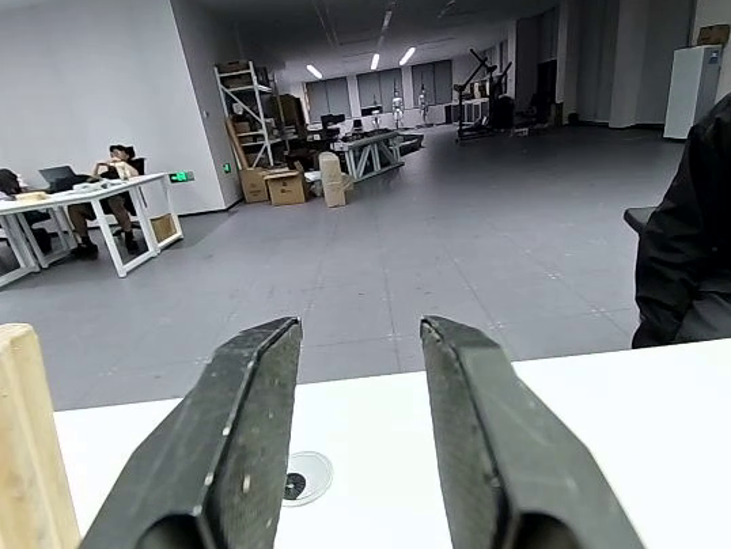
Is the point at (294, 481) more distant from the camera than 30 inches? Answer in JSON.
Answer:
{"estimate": false}
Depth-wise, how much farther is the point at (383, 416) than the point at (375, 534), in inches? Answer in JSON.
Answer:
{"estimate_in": 4.5}
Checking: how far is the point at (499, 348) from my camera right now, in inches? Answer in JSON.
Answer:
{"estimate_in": 2.9}
